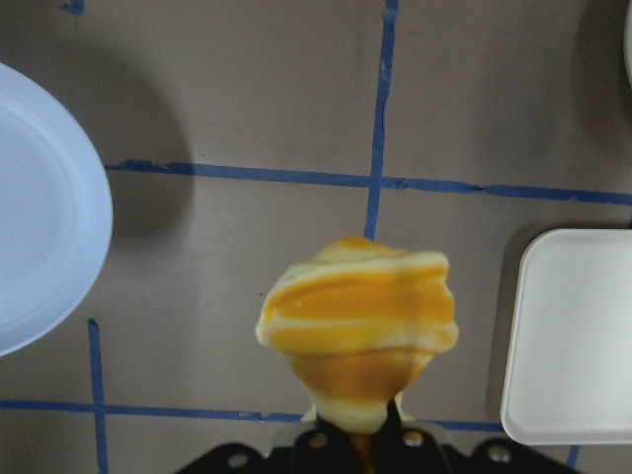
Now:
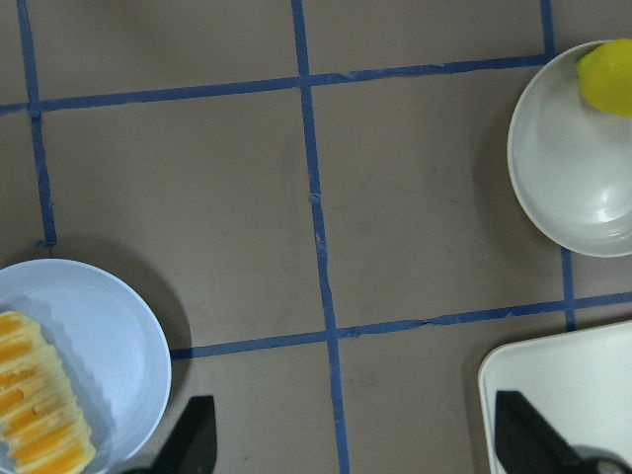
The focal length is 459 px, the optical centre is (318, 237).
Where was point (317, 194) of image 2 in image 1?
[393, 10]
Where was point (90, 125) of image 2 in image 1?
out of view
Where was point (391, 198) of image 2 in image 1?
[478, 35]
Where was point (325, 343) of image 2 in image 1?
[366, 189]
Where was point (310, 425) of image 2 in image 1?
hidden
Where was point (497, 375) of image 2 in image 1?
[541, 260]
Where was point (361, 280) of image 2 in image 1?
[422, 127]
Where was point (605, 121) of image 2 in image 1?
out of view
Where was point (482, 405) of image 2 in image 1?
[517, 288]
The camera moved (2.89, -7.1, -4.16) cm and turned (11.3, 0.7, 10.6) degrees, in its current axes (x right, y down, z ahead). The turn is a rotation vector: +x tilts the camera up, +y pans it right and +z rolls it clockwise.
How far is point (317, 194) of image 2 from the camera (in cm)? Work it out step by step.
In image 1: (393, 10)
Lens distortion: small
With the camera's turn undone = (393, 10) rotated by (-11.3, -0.7, -10.6) degrees = (350, 105)
Parallax in y = 105 - 194 = -89 px
Pixels from centre = 105 - 237 = -132 px
Depth = (focal length × move down - pixels from centre × move ahead) / parallax = (459 × (-7.1) - (-132) × (-4.16)) / (-89) = (-3258.9 - 549.12) / (-89) = -3808.02 / (-89) = 42.8 cm
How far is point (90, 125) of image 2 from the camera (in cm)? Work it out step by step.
In image 1: out of view, so can't triangulate
Depth by eye ≈ 41.4 cm
